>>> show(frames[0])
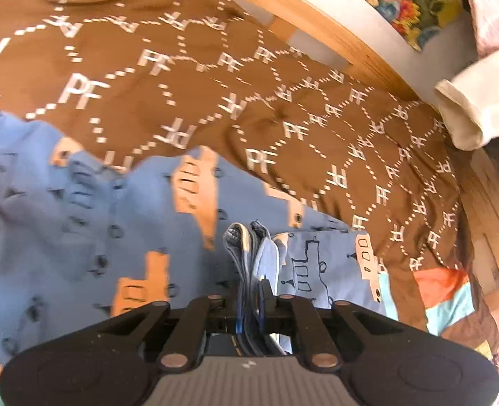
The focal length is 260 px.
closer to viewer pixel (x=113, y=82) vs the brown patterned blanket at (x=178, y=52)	Pixel (x=113, y=82)
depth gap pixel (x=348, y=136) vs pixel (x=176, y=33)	5.1 in
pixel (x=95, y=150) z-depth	6.6 in
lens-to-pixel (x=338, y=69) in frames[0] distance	17.8 in
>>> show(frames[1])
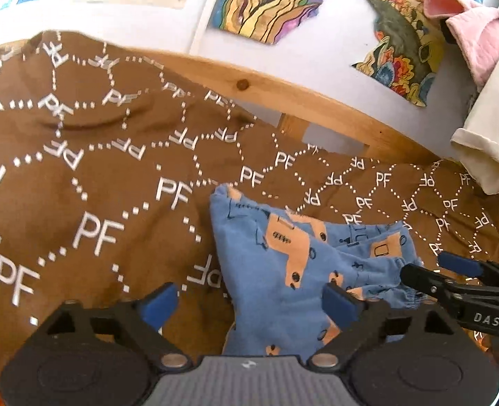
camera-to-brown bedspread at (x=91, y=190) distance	6.4 in
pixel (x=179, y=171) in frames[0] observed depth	7.8 in
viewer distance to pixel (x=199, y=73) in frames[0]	9.5 in
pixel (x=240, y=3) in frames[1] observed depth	14.0 in
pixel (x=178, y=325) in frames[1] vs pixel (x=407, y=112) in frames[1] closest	Pixel (x=178, y=325) in frames[1]
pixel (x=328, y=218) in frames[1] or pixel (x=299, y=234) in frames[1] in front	Pixel (x=299, y=234) in frames[1]
